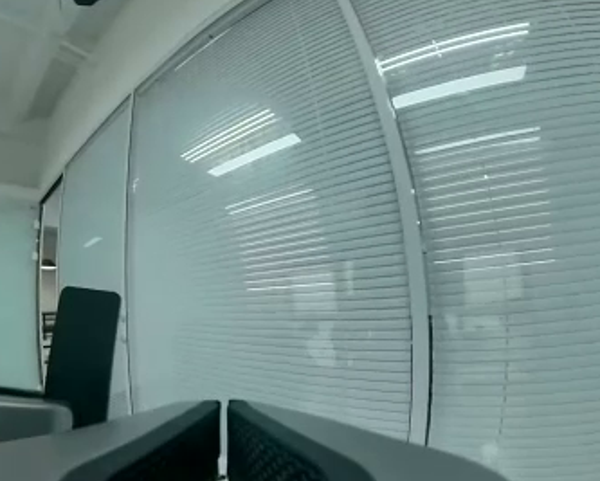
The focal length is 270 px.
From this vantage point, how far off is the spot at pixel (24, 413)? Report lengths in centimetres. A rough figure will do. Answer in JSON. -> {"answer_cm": 9}
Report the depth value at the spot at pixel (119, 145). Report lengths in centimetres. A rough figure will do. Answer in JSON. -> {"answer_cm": 119}
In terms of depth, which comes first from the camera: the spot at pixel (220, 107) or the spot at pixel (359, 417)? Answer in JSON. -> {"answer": "spot at pixel (359, 417)"}
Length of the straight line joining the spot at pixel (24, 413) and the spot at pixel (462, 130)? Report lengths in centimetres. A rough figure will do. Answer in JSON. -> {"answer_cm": 77}
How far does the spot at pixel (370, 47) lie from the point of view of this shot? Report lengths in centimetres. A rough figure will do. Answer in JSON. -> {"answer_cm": 65}
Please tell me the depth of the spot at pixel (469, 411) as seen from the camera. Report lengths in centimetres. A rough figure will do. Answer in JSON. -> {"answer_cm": 47}
